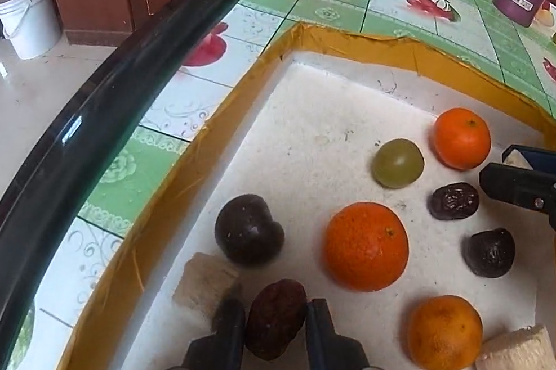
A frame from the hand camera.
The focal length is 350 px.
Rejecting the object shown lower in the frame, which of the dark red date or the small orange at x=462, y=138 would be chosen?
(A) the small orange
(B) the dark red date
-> A
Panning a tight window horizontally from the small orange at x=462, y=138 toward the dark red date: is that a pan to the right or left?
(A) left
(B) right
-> A
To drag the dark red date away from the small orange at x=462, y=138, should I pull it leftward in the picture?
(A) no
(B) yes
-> B
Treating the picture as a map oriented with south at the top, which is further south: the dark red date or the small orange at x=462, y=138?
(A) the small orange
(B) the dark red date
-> A
